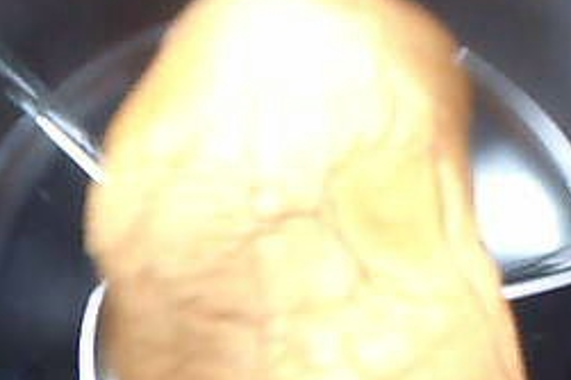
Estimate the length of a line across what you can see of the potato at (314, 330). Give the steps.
Actual size: about 4.5 cm
Edges: (110, 370), (500, 294)
Size in pixels = sqrt((500 - 110)^2 + (370 - 294)^2) = 397 px
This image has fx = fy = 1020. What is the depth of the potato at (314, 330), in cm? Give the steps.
Depth = focal length * actual size / size in pixels = 1020 * 4.5 / 397 = 11.6 cm
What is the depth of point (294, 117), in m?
0.11
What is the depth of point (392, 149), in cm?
11.4
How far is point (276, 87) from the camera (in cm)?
11.5
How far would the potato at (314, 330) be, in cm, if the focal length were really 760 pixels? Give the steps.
Depth = focal length * actual size / size in pixels = 760 * 4.5 / 397 = 8.6 cm
